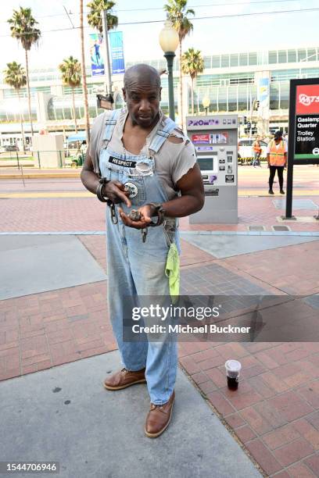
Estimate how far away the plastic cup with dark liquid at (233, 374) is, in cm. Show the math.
Endpoints: (233, 359), (233, 390)
Actual size ~ 21.0 cm
Size in pixels = 390 - 359 = 31 px
Focal length ~ 380 px
Distance = focal length * actual size / size in pixels = 380 * 21.0 / 31 = 257.4 cm
